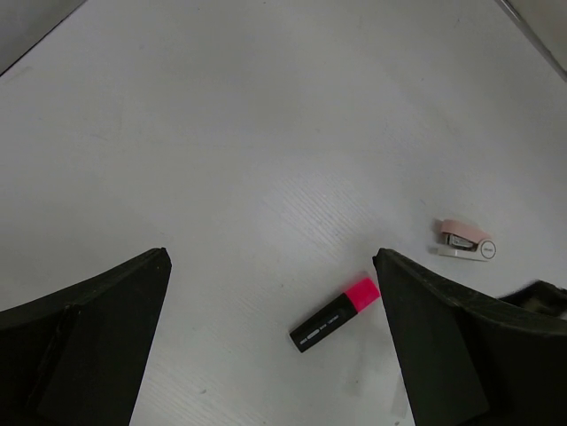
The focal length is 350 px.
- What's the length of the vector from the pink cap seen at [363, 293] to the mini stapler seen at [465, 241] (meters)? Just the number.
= 0.136
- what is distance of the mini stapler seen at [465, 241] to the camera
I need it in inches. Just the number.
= 15.5
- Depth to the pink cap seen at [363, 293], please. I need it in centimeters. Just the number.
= 36.8
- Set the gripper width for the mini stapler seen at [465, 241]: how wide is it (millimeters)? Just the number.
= 39
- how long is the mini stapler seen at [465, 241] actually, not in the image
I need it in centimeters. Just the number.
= 5.7
